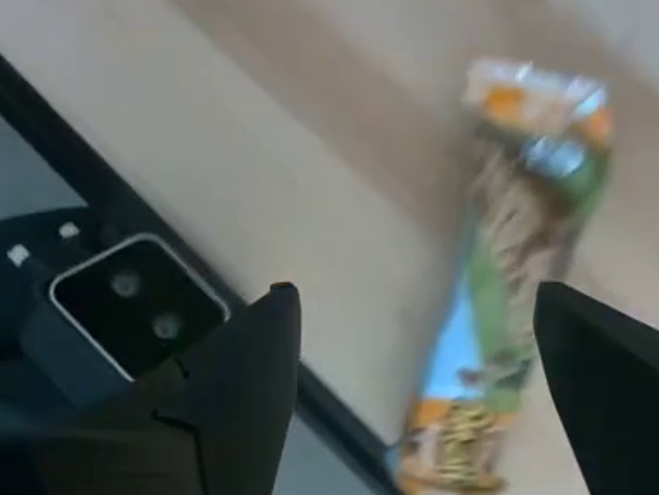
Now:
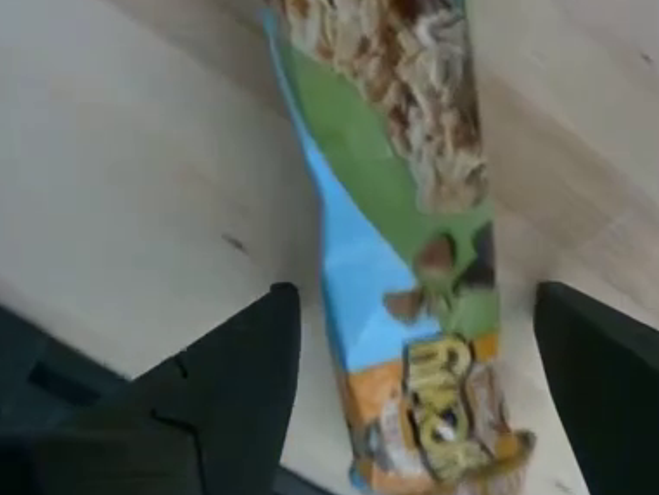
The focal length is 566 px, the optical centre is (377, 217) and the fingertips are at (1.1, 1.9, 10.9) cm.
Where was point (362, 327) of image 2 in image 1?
[440, 377]
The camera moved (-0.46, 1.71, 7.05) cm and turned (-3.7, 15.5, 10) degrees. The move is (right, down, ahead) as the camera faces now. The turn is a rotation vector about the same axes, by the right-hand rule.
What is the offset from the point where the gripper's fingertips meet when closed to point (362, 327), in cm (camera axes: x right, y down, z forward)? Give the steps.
Match in image 1: (440, 377)
Lens distortion: too large to triangulate
Estimated depth ≈ 9.1 cm
Right of the camera = (x - centre x) × depth / focal length = (362 - 377) × 9.1 / 566 = -0.2 cm
Down from the camera = (y - centre y) × depth / focal length = (327 - 217) × 9.1 / 566 = 1.8 cm
From the fingertips = (right, down, depth) - fingertips = (-0.2, 1.8, 9.1) - (1.1, 1.9, 10.9) = (-1.3, -0.1, -1.8) cm
If I closed now, would that point be between the fingertips? yes
